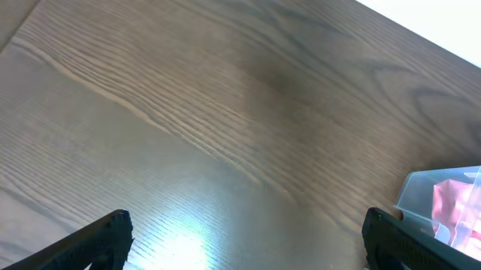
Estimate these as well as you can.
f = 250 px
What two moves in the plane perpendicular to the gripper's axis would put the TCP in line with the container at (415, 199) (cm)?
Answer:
26.4 cm to the right, 17.6 cm down
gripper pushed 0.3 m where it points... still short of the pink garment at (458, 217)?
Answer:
no
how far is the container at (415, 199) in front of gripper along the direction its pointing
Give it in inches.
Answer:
around 8.5 in
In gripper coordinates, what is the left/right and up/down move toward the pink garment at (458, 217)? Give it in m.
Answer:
0.278 m to the right, 0.157 m down
